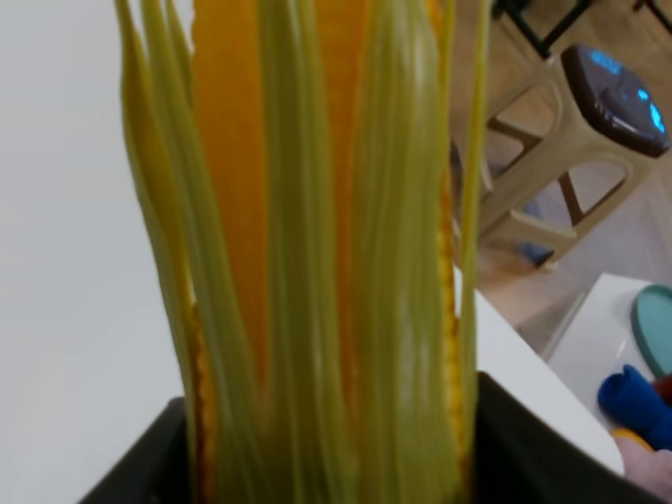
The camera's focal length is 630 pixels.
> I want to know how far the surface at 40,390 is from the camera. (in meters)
0.293
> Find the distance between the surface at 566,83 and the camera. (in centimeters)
139.9
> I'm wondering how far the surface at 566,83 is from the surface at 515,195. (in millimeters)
286
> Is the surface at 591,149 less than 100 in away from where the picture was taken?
yes
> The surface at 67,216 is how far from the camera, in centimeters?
34.4
